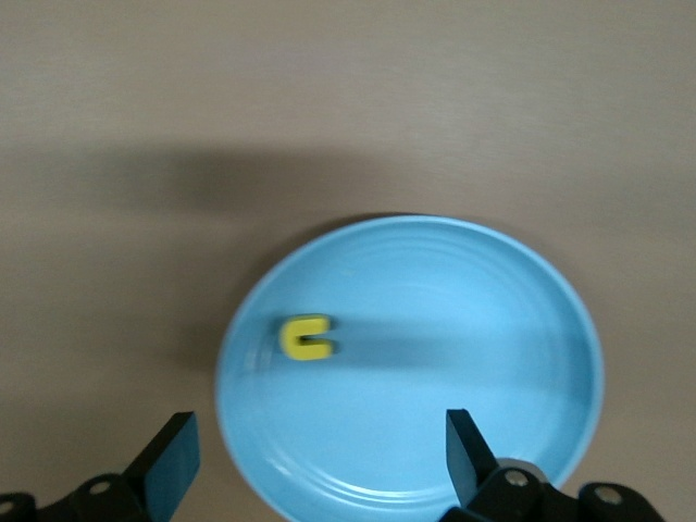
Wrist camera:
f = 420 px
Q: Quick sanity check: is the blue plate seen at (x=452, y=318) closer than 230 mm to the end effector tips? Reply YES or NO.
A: YES
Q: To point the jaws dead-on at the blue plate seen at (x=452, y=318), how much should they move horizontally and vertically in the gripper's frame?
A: 66 mm to the right and 23 mm up
